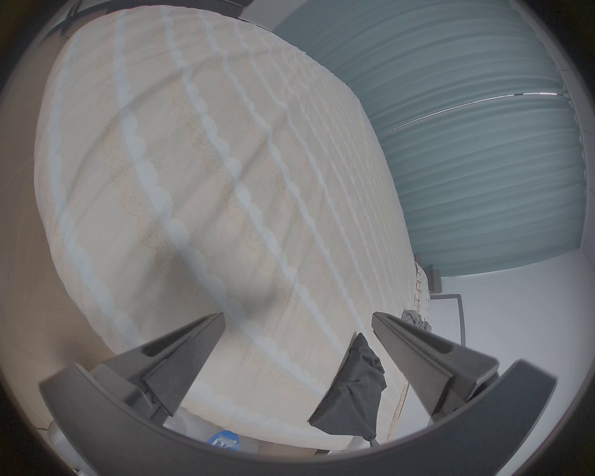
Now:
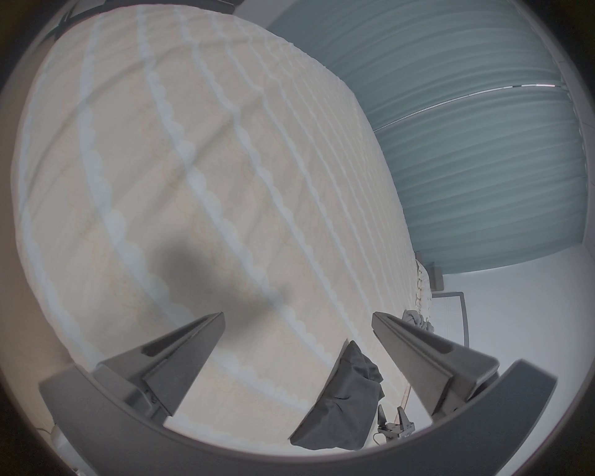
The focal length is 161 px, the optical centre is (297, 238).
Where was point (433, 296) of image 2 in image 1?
[431, 297]
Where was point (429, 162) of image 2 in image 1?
[429, 167]
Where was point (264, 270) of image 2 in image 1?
[296, 270]
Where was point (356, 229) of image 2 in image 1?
[363, 234]
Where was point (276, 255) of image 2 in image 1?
[304, 257]
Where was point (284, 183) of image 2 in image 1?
[308, 195]
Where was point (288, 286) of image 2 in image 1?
[312, 284]
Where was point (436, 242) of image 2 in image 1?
[435, 245]
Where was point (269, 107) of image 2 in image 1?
[293, 124]
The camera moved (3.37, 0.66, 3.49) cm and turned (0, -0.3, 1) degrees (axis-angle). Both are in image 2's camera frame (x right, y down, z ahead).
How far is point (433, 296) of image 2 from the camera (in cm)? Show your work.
Same point in image 1: (431, 297)
Lens distortion: too large to triangulate
Depth by eye ≈ 128.8 cm
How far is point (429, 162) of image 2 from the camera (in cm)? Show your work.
Same point in image 1: (429, 167)
Lens distortion: too large to triangulate
Depth by eye ≈ 104.4 cm
